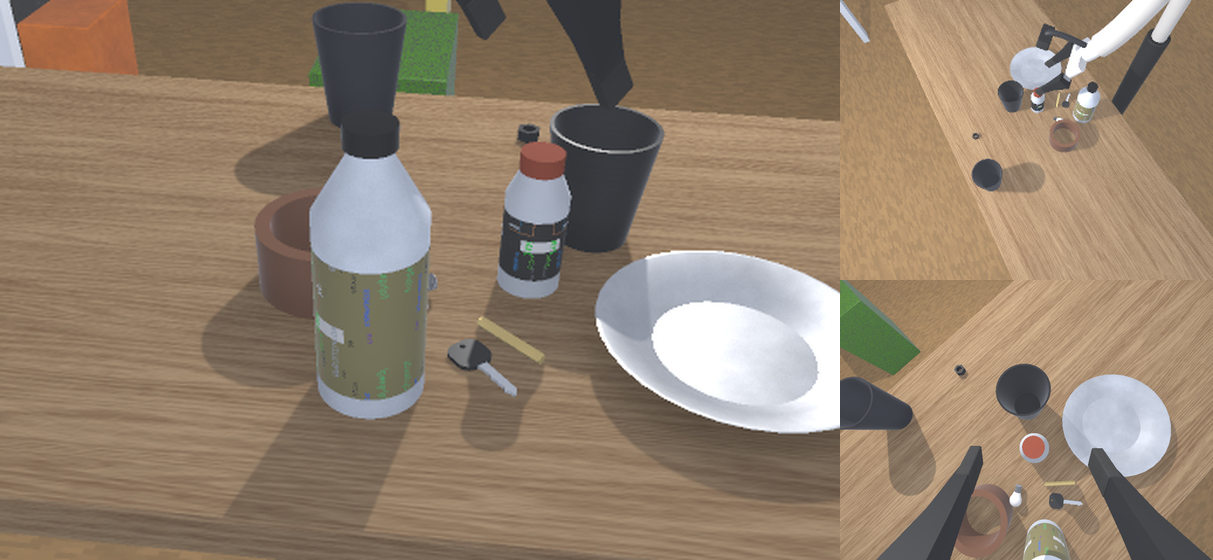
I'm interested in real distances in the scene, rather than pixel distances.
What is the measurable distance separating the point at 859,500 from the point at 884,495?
5.2cm

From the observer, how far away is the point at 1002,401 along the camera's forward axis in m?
0.259

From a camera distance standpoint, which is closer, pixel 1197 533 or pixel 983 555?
pixel 983 555

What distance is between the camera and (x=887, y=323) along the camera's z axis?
3.808 ft

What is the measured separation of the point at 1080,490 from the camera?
297 mm

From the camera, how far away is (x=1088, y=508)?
0.955 feet

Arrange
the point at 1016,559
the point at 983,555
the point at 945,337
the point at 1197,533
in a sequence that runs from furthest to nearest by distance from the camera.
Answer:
the point at 945,337, the point at 1197,533, the point at 1016,559, the point at 983,555

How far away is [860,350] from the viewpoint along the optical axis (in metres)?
1.160

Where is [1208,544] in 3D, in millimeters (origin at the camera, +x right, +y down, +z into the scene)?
(1147, 778, 1040)

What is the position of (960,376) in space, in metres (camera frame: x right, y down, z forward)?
(-0.146, -0.096, 0.362)

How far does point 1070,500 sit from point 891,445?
0.375 metres

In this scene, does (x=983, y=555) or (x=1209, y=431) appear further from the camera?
(x=1209, y=431)

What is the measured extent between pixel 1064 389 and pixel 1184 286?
350mm

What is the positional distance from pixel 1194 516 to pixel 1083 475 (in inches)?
53.42

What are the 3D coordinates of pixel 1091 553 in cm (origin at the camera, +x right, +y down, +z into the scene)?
(10.9, 22.4, 27.7)

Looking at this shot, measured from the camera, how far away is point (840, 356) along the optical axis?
5.093 feet

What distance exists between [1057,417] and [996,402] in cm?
12.8

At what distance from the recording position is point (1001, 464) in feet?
1.042

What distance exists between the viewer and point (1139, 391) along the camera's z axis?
0.308 metres

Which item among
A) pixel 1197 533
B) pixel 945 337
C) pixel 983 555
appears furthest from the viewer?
pixel 945 337

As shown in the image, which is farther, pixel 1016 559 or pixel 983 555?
pixel 1016 559

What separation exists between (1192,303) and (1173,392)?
21.0cm

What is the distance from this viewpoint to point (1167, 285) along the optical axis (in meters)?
0.364
